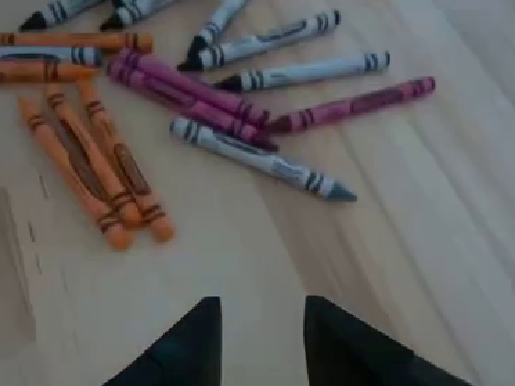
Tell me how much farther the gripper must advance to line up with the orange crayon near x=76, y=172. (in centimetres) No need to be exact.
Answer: ~10 centimetres
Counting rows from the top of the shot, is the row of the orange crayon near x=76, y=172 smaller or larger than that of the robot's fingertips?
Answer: Smaller
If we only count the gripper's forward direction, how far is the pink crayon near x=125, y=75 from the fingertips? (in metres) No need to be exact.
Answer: ~0.14 metres
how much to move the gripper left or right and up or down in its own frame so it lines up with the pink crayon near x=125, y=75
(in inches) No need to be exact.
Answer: 2 inches to the left, 2 inches up
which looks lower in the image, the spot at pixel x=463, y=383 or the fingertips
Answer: The spot at pixel x=463, y=383
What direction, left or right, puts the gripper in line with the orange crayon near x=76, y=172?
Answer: Left
